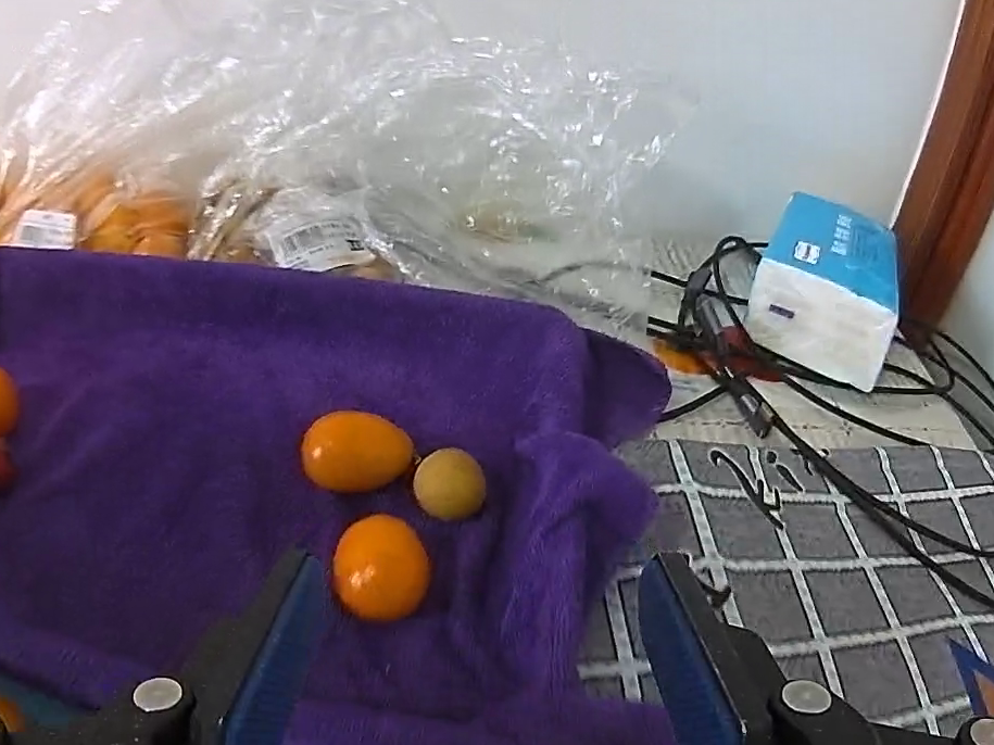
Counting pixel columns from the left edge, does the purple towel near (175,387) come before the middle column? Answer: Yes
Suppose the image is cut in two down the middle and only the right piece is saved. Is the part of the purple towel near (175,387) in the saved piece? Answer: No
